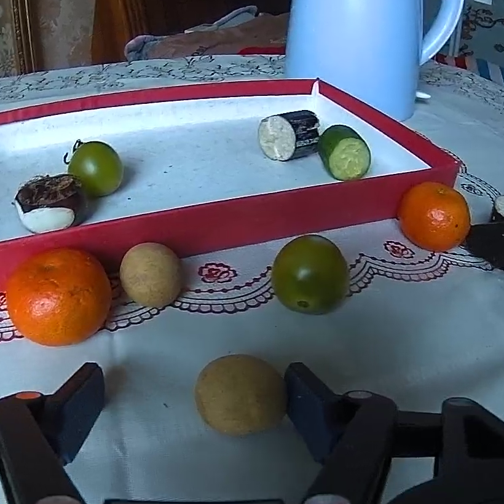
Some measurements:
Query: Give your best guess for how wide the green fruit seen at <309, 276> is.
Result: Roughly 3.4 centimetres
Query: Estimate the true distance between the small orange seen at <60, 295> and the pale blue kettle seen at <357, 34>.
Result: Roughly 38.0 centimetres
Query: What's the z-distance of the small orange seen at <60, 295> from the camera?
Result: Roughly 17.2 centimetres
